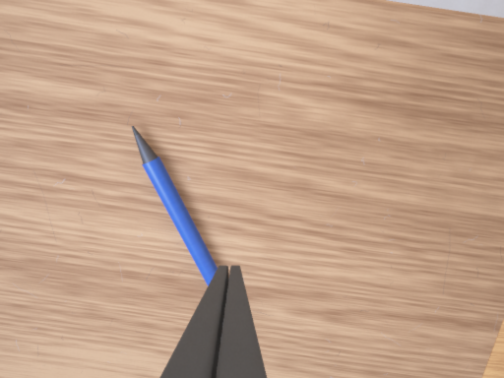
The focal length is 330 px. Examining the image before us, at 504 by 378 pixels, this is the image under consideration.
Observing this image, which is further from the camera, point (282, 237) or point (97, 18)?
point (282, 237)

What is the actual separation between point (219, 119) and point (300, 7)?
0.226 feet

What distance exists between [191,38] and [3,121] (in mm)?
117

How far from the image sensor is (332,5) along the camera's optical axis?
0.539ft

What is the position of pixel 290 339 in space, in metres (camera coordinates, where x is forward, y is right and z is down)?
(0.230, 0.026, 0.104)

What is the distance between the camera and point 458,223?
199mm

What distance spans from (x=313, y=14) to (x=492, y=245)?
0.172m

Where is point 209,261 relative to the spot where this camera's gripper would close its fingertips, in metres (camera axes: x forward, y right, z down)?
(0.071, -0.017, 0.010)

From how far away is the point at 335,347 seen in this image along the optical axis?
0.232 metres

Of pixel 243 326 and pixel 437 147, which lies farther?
pixel 437 147

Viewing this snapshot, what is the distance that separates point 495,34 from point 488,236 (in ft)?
0.370

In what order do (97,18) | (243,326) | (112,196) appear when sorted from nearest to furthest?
(243,326) < (97,18) < (112,196)

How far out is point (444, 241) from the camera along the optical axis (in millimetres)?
203

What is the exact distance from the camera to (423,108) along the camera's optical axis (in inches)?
7.03

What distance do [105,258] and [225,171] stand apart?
0.320 feet

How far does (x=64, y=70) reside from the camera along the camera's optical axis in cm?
17.8

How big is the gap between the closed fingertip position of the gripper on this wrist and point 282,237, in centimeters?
7.9

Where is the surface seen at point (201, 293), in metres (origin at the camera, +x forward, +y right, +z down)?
(0.221, -0.034, 0.069)

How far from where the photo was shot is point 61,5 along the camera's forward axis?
0.550 feet

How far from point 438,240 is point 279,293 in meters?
0.104

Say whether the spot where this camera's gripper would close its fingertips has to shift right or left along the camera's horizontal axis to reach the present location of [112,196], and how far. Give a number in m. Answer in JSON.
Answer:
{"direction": "left", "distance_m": 0.075}

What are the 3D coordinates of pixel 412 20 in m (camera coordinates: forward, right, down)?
(0.165, 0.080, -0.084)

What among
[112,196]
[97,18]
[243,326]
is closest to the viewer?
[243,326]

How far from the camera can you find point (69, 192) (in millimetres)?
200

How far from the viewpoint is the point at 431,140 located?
0.603 feet

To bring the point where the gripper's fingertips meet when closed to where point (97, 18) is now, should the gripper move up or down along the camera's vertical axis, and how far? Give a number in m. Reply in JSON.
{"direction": "up", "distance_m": 0.120}
